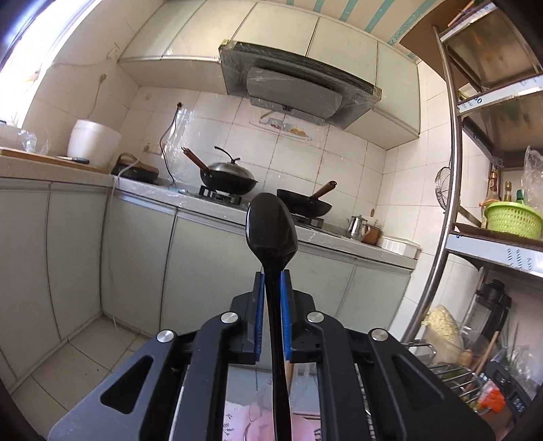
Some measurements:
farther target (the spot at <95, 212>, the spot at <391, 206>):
the spot at <391, 206>
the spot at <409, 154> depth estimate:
112 centimetres
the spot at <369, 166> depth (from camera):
141 centimetres
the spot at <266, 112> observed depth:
132 centimetres
